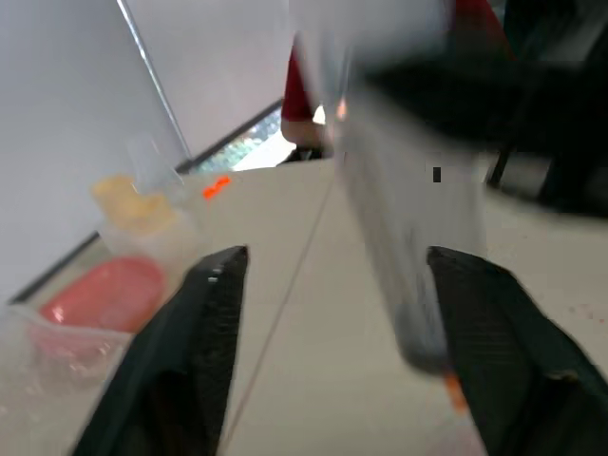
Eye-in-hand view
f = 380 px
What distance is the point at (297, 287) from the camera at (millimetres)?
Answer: 412
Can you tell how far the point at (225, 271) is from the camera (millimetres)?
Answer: 82
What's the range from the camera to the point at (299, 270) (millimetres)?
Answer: 437
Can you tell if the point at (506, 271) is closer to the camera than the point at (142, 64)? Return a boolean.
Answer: true
